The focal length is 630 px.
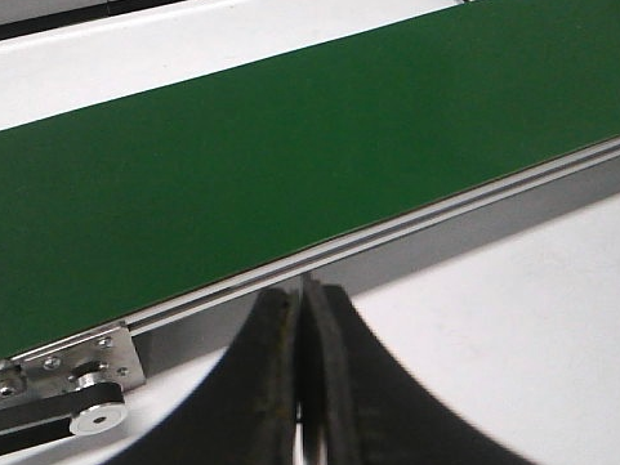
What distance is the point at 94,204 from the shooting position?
341 millimetres

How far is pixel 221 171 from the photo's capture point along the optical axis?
35.6 cm

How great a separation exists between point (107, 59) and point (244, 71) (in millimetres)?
166

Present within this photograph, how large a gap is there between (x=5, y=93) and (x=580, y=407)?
45.1 cm

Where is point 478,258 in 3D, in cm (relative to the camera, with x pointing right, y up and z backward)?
(10.7, -1.6, -40.6)

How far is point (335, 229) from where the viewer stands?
0.334m

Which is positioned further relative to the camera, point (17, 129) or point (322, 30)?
point (322, 30)

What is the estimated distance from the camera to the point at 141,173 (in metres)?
0.354

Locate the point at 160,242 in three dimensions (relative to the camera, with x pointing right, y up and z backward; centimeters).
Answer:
(-7.7, -0.5, -32.7)

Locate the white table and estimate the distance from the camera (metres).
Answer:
(554,316), 0.384 metres

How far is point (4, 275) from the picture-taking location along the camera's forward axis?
31.5 centimetres

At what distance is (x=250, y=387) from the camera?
0.277 feet

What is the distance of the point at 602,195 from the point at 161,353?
0.305 meters

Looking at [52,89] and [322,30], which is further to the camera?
[322,30]

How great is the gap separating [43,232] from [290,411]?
278 mm

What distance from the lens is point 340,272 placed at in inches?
15.67

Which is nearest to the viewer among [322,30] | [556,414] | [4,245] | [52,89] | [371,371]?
[371,371]

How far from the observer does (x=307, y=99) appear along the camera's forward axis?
38.9 cm
